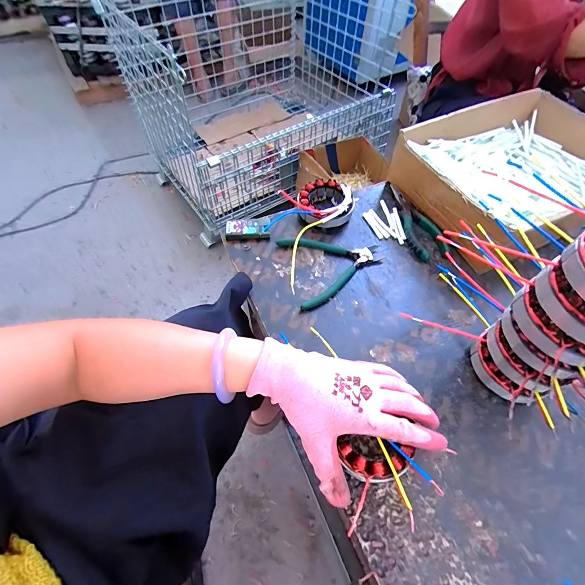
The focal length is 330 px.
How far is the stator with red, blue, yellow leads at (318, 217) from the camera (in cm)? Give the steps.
Edge pixels: (281, 191), (293, 294)
Physical size parallel to the image plane ≈ 15.1 cm
Size in the image = √((293 − 281)² + (294 − 191)²) = 104 px
Depth = focal length × physical size ÷ size in the image = 330 × 15.1 ÷ 104 = 47.9 cm
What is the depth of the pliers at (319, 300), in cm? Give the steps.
Edge pixels: (277, 246), (377, 246)
Physical size parallel to the image plane ≈ 14.1 cm
Size in the image = 377 − 277 = 100 px
Depth = focal length × physical size ÷ size in the image = 330 × 14.1 ÷ 100 = 46.5 cm
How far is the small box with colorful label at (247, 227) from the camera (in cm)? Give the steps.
Edge pixels: (224, 234), (269, 232)
Physical size parallel to the image plane ≈ 6.7 cm
Size in the image = √((269 − 224)² + (234 − 232)²) = 45 px
Depth = focal length × physical size ÷ size in the image = 330 × 6.7 ÷ 45 = 49.1 cm
